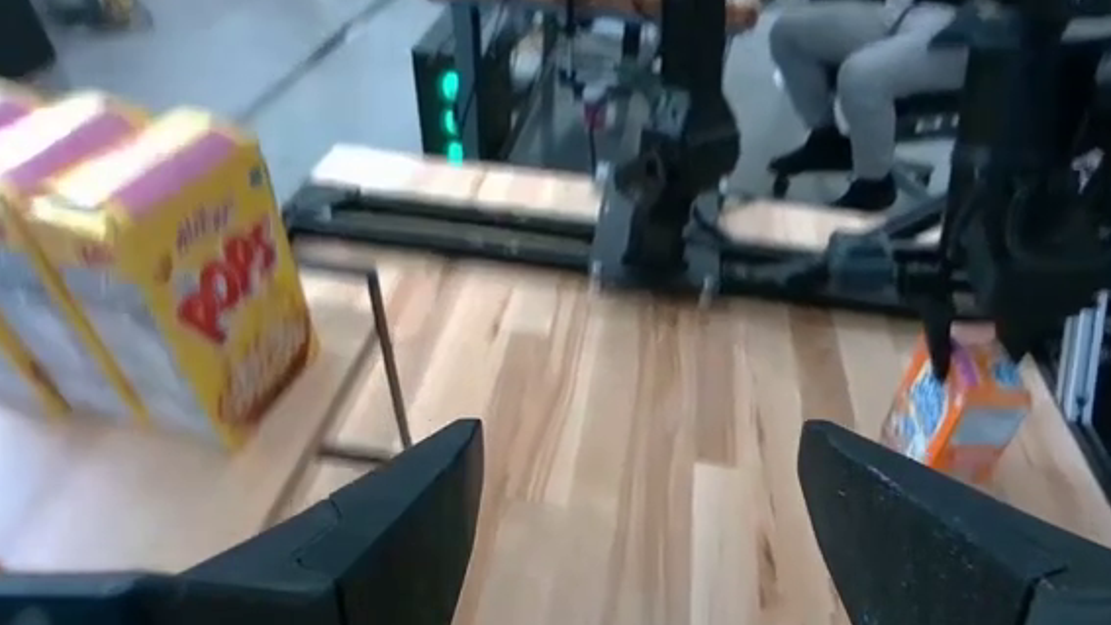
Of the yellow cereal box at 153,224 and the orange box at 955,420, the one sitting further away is the orange box.
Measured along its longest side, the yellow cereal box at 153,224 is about 12.2 cm.
